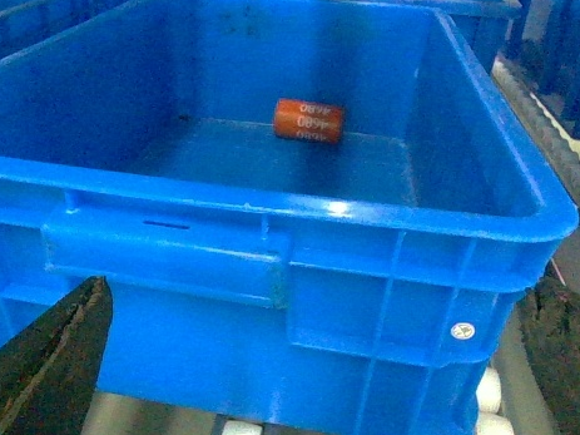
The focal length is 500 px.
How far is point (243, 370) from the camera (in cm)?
25.4
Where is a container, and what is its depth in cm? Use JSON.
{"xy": [306, 285], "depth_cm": 21.1}
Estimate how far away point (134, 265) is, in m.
0.206
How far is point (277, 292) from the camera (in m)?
0.198
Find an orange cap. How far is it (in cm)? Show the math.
Location: (301, 120)
Edge pixels: (275, 117), (341, 125)
Size in the image = √((341 − 275)² + (125 − 117)²) = 66 px
Real size ≈ 7.6 cm
Distance from the camera = focal length × real size / size in the image = 500 × 7.6 / 66 = 57.6 cm
